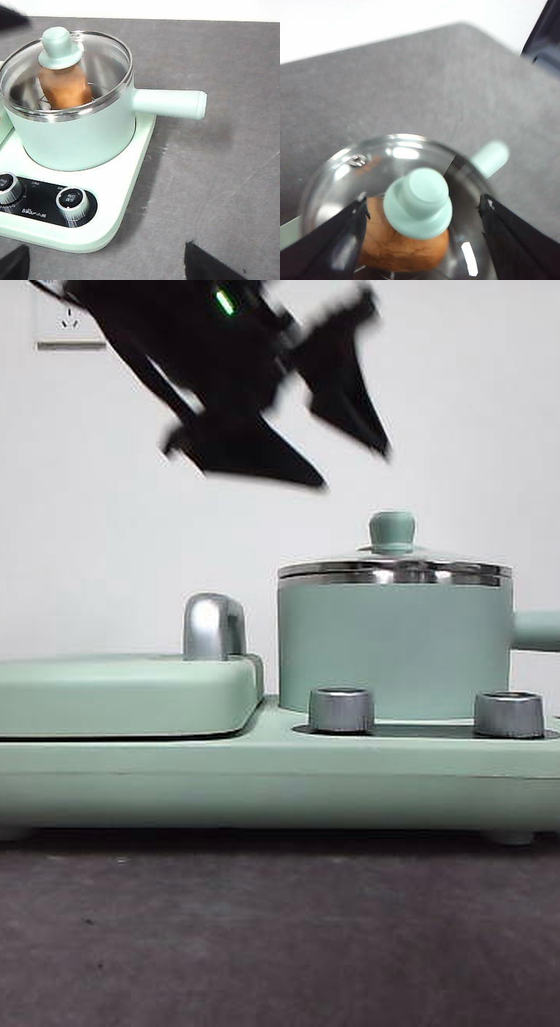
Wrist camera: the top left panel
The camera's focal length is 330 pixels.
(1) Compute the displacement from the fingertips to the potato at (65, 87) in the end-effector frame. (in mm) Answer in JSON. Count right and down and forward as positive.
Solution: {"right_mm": -45, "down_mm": -29, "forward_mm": 282}
